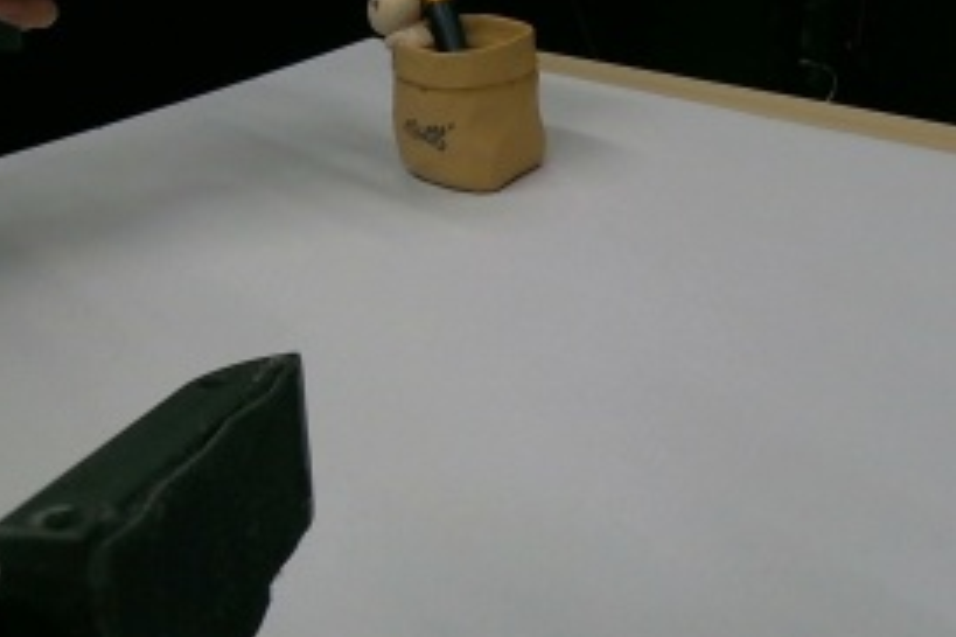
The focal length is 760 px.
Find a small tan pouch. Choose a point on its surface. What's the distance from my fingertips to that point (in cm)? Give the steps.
Where the fingertips would meet: pixel (643, 369), depth: about 11.2 cm
Small tan pouch: pixel (467, 124), depth: about 39.3 cm
Ahead = object depth - fingertip depth = 39.3 - 11.2 = 28.1 cm
Right of the fingertips: about -6.9 cm
Down from the fingertips: about -11.0 cm
Straight-line distance = sqrt(ahead^2 + right^2 + down^2) = sqrt(28.1^2 + (-6.9)^2 + (-11.0)^2) = 31.0 cm
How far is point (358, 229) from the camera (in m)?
0.39
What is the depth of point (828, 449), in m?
0.24
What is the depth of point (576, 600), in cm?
20.6
